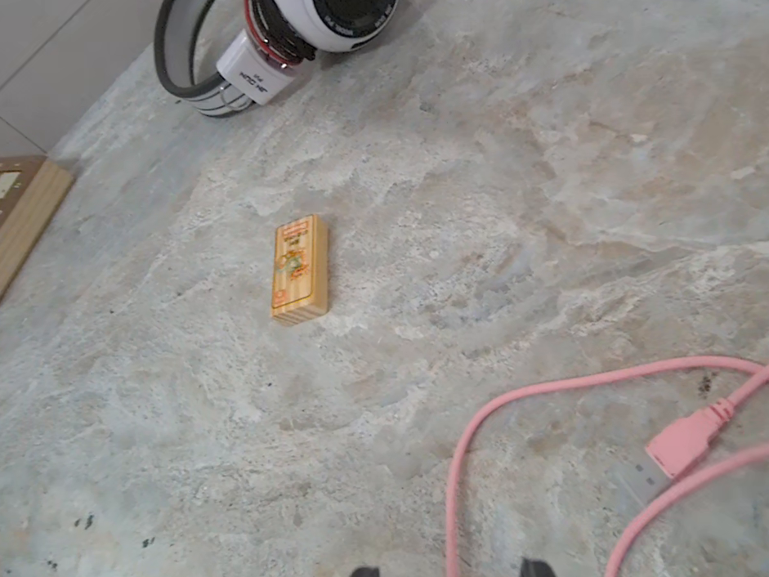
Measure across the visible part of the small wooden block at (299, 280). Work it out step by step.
Real size ≈ 6.0 cm
Edge pixels: (298, 219), (300, 321)
Size in the image = √((300 − 298)² + (321 − 219)²) = 102 px
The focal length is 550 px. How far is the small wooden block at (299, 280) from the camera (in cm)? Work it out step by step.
Depth = focal length × real size / size in the image = 550 × 6.0 / 102 = 32.4 cm
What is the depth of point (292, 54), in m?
0.40
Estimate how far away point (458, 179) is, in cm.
32.2
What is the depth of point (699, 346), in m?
0.23
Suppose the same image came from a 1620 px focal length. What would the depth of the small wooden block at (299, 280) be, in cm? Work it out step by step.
Depth = focal length × real size / size in the image = 1620 × 6.0 / 102 = 95.3 cm
